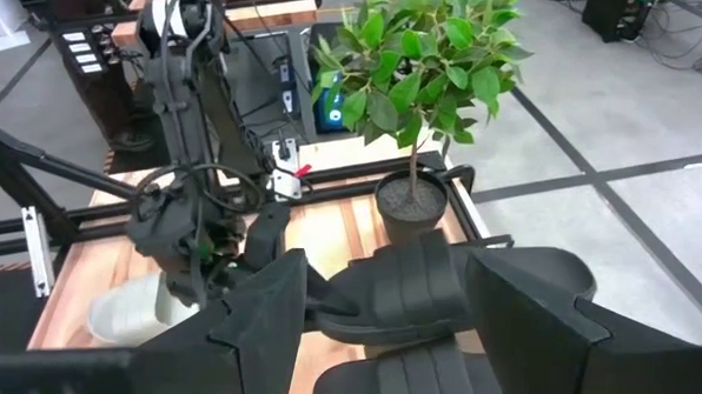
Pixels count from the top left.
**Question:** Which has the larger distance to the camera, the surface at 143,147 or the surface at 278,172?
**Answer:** the surface at 143,147

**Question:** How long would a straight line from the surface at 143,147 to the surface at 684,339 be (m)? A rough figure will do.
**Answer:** 2.8 m

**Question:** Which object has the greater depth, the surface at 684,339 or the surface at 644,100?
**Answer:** the surface at 644,100

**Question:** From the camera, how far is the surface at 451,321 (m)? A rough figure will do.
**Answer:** 0.3 m

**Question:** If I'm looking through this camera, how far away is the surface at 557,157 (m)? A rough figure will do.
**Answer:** 2.1 m

